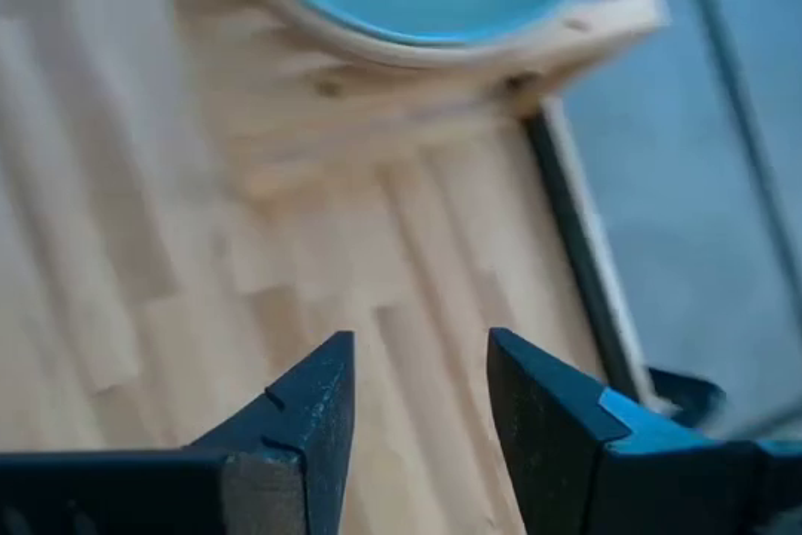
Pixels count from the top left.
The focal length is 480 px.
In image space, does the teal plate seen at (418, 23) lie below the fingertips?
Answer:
no
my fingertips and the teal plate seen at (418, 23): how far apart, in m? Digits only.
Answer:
0.154
